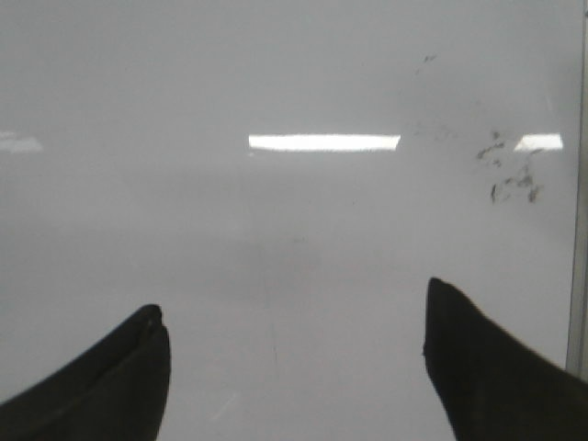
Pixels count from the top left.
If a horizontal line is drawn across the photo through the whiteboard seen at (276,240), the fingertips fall below it.
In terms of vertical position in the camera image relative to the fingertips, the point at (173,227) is further up.
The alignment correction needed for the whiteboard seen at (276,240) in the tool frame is 1.7 centimeters left and 8.3 centimeters down.
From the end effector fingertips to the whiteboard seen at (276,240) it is 25.5 centimeters.
